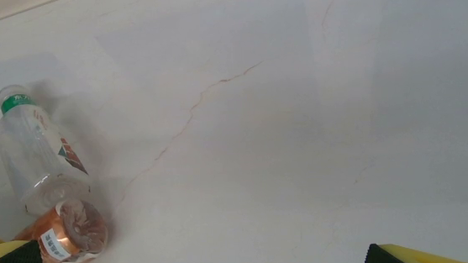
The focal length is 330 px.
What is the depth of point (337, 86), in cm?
29.6
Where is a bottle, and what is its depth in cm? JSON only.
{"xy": [47, 174], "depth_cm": 29.9}
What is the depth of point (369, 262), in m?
0.09
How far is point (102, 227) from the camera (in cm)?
31.3
